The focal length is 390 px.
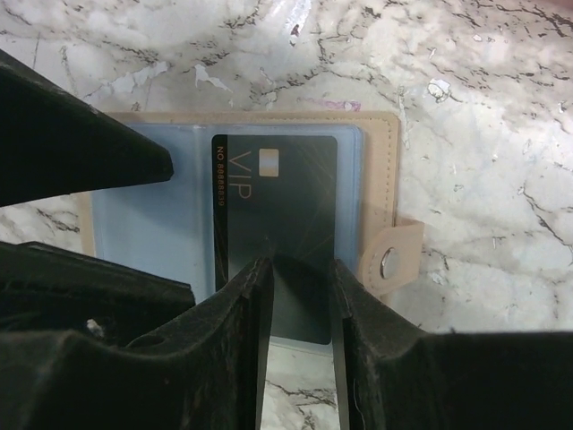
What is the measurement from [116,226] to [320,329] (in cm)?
11.1

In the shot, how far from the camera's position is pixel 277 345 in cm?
18.3

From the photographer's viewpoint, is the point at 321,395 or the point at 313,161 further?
the point at 321,395

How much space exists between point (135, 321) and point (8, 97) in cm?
8.6

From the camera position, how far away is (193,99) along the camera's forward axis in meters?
0.18

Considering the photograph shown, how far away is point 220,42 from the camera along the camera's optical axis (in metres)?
0.17

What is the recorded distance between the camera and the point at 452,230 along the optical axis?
148mm

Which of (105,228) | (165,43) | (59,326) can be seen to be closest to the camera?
(59,326)

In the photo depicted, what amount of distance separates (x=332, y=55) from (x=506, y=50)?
63 millimetres

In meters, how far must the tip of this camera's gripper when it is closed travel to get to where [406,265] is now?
0.04

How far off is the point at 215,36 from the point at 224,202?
0.07 meters

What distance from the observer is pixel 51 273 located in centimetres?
8.2

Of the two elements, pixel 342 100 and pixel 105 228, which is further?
pixel 105 228

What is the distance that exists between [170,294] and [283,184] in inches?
2.85

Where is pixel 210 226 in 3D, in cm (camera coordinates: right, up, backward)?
(-3.3, -0.5, -17.7)

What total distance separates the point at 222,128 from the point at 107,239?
0.285 ft

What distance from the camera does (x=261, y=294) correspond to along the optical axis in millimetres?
119

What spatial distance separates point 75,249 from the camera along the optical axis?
218 mm

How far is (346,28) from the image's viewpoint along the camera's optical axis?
0.490ft

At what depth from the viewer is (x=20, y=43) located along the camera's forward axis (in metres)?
0.21

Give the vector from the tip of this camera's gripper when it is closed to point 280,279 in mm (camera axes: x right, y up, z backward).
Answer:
(-7, -8, -17)

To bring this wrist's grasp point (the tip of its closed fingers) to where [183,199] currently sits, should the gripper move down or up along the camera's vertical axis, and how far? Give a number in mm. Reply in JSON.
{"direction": "up", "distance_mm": 27}

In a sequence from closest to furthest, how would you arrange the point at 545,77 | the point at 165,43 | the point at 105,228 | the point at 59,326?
the point at 59,326 → the point at 545,77 → the point at 165,43 → the point at 105,228

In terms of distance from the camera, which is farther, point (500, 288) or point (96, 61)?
point (96, 61)

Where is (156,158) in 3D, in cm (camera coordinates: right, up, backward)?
(-5.0, 2.2, -15.5)

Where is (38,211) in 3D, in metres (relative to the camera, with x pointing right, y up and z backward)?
(-0.137, 0.002, -0.223)

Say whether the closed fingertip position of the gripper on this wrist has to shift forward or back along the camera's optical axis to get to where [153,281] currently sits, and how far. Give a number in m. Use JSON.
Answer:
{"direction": "back", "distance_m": 0.052}
